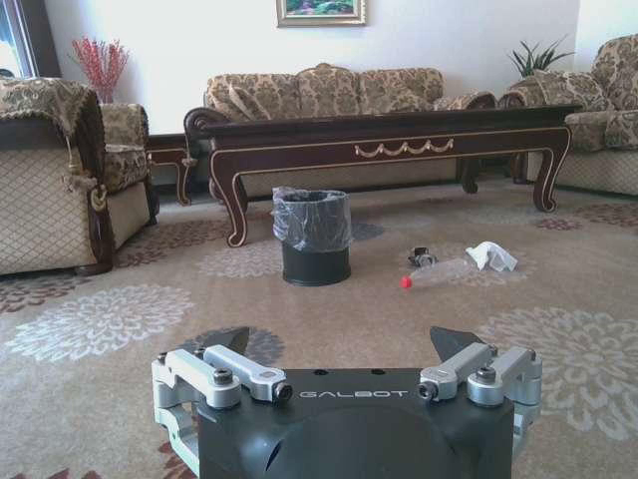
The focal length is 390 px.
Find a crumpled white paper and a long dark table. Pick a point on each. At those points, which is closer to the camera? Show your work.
Crumpled white paper: at (493, 255), depth ≈ 123.4 cm
Long dark table: at (399, 135), depth ≈ 167.9 cm
Depths: 123.4 < 167.9
Closer to the camera: crumpled white paper
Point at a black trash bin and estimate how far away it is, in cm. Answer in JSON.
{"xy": [314, 239], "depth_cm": 114.8}
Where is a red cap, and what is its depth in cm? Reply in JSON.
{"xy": [406, 282], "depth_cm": 108.1}
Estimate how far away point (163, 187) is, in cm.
345.3
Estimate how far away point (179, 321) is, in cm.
101.1
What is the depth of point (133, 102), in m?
3.292
